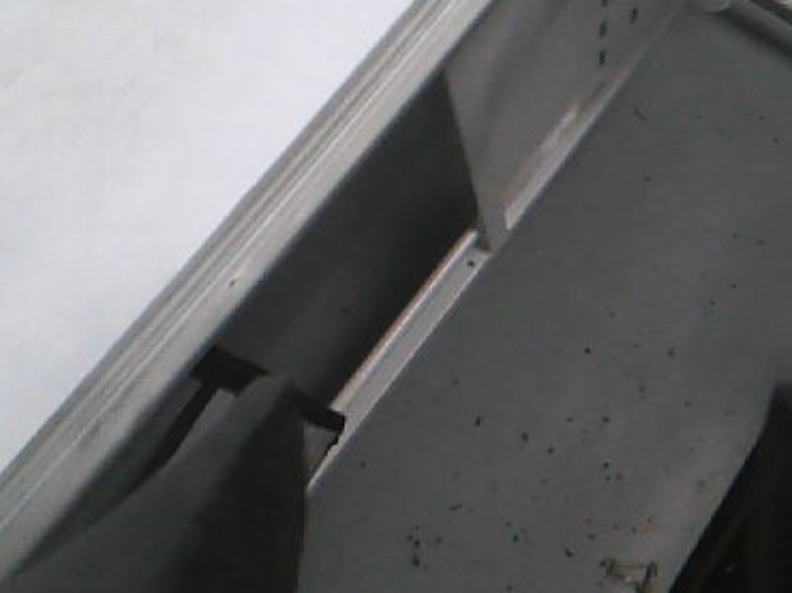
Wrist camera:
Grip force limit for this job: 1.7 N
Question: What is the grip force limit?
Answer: 1.7 N

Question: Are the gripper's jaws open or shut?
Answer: Open

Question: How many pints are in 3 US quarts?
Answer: 6 US pints

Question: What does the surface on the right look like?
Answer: It is a flat grey surface scattered with small dark specks.

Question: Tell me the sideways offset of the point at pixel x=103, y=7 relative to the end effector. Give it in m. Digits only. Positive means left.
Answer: 0.098

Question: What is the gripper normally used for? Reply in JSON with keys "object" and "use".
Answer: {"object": "gripper", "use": "grasping and holding things"}

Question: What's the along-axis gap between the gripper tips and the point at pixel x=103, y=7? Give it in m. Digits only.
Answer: 0.149

